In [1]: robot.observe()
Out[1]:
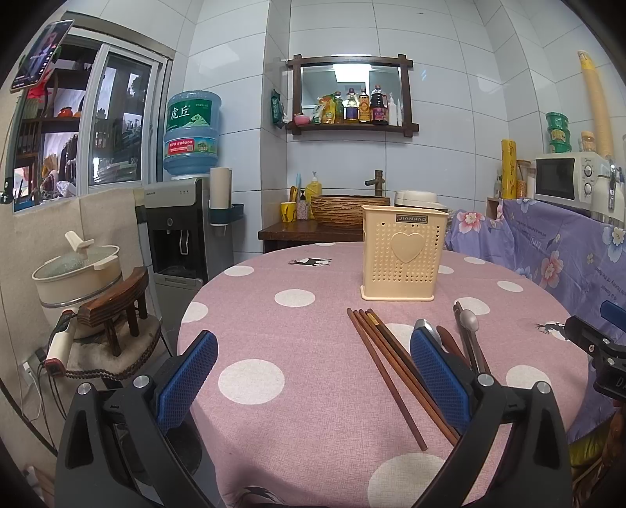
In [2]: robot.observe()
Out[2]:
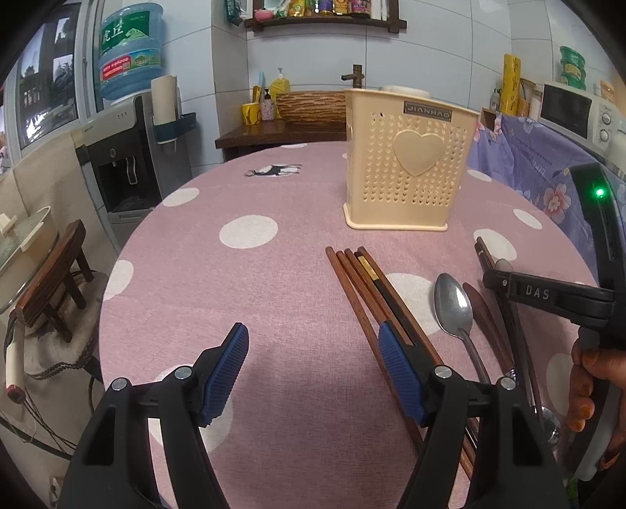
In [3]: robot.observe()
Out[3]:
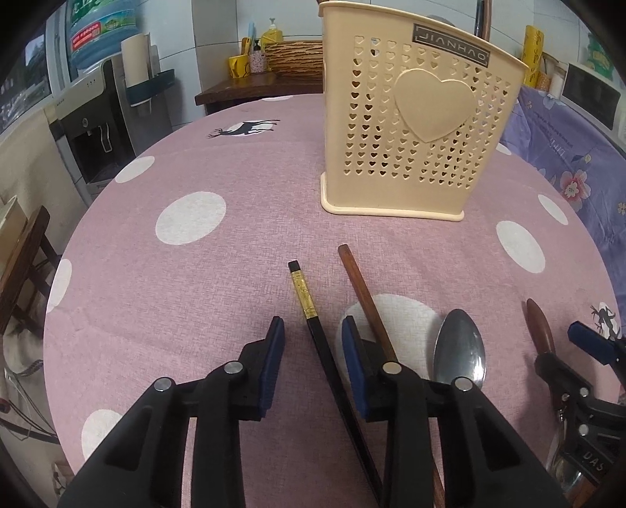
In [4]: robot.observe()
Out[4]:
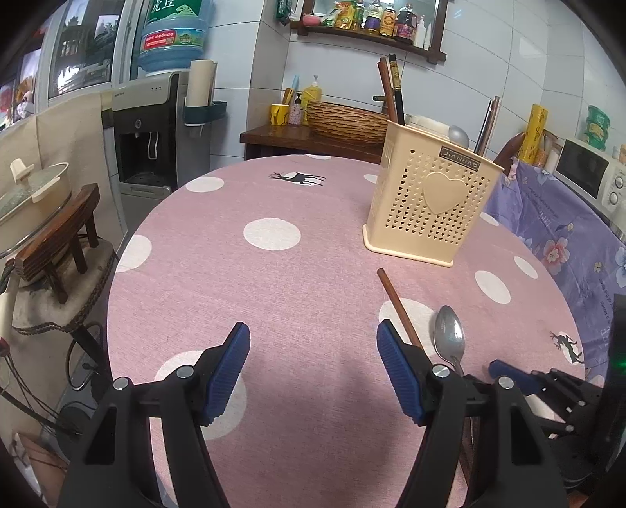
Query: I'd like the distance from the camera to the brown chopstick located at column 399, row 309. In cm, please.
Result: 22.0 cm
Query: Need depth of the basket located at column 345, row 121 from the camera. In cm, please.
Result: 73.4 cm
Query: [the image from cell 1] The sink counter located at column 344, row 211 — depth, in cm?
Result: 98.9 cm
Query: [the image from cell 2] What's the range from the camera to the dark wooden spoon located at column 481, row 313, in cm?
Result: 16.5 cm
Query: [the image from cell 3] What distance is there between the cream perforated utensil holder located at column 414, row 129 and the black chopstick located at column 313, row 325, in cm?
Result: 13.5 cm
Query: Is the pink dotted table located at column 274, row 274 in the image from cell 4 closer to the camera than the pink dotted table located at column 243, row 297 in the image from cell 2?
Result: No
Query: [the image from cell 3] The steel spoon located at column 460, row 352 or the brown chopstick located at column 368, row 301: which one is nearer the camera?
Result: The steel spoon
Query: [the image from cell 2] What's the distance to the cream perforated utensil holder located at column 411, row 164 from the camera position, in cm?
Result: 21.7 cm
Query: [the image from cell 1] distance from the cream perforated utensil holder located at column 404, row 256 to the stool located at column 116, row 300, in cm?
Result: 53.2 cm
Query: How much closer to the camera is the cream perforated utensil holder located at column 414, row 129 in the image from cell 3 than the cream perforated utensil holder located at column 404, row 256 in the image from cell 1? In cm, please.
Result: 24.4 cm
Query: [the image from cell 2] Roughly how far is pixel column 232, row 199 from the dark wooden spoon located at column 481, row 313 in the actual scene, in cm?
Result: 35.0 cm
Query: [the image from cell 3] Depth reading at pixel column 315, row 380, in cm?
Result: 11.3 cm
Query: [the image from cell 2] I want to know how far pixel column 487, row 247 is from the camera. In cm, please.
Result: 24.7 cm
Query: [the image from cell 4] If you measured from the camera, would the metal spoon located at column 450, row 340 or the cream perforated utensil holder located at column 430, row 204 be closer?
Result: The metal spoon
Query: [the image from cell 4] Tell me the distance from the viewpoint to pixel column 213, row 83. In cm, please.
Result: 56.2 cm
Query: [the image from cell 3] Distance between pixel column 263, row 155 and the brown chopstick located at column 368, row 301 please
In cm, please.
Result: 20.8 cm
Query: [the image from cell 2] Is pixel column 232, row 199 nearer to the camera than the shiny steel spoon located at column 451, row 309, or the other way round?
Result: The shiny steel spoon located at column 451, row 309
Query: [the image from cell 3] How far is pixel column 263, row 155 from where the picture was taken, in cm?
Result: 25.3 cm
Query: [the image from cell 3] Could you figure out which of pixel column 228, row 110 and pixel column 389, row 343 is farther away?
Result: Pixel column 228, row 110
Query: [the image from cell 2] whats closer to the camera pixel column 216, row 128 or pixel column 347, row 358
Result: Pixel column 347, row 358
